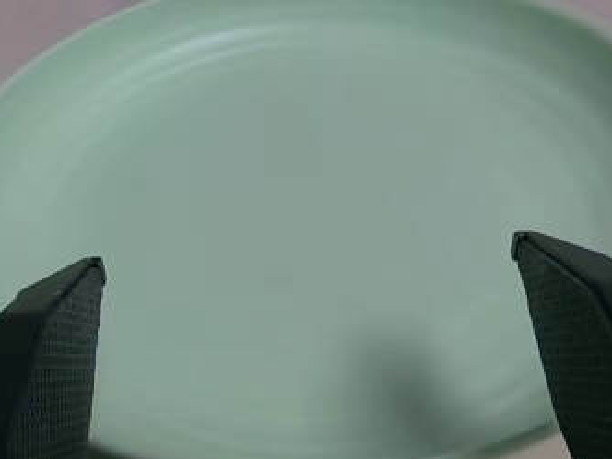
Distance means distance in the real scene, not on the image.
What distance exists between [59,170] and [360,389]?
115mm

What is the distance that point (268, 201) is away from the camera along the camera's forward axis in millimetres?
216

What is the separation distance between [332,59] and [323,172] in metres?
0.058

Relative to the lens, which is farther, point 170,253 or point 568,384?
point 170,253

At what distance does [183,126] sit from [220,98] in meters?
0.019

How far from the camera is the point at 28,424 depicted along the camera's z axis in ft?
0.287

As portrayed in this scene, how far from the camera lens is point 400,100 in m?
0.252

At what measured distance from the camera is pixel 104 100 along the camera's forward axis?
0.236 meters

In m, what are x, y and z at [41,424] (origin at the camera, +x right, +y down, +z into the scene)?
(-0.034, 0.025, 0.092)

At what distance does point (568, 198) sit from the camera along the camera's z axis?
0.214 metres

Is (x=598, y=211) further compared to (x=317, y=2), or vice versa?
(x=317, y=2)

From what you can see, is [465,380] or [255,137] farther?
[255,137]

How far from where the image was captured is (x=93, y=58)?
0.767 feet

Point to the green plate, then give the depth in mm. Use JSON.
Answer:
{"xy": [319, 216], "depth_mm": 212}

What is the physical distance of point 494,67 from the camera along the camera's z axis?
0.251 m

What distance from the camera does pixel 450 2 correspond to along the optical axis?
25.4cm

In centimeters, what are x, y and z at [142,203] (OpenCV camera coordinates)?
(-4.9, -0.8, 21.3)

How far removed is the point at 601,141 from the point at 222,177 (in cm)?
11.4
